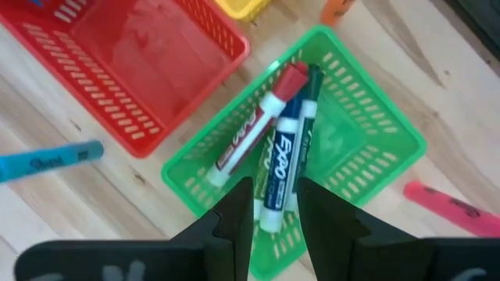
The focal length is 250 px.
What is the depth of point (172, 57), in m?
0.223
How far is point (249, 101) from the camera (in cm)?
17.9
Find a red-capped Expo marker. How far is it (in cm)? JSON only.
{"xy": [254, 129], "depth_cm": 18.8}
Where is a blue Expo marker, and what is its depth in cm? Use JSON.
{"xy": [280, 167], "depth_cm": 19.7}
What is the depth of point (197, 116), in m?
0.230
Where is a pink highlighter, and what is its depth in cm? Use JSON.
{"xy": [444, 204], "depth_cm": 18.1}
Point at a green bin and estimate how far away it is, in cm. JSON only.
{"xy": [367, 148], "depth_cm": 21.4}
